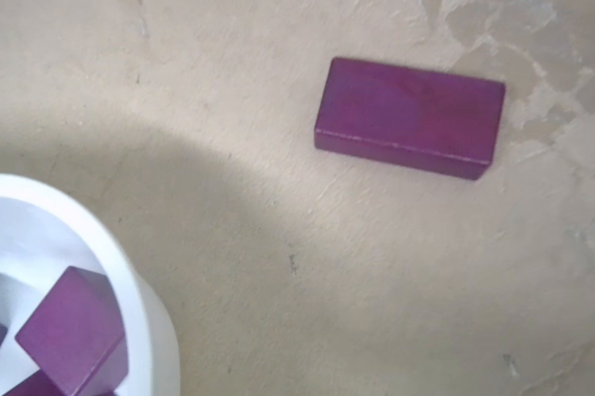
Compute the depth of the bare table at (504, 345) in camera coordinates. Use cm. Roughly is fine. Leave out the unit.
15
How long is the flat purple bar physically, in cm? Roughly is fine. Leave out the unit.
6
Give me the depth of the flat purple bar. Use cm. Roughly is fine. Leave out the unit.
16
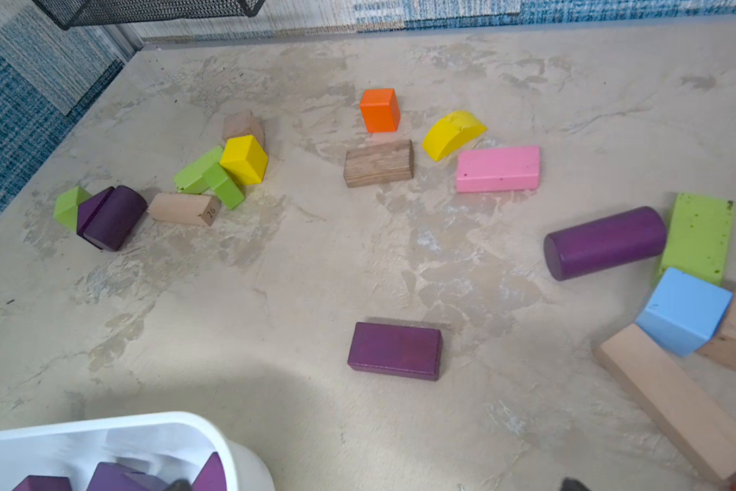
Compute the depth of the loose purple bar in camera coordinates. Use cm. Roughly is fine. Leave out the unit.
24
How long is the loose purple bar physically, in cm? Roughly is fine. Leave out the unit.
6
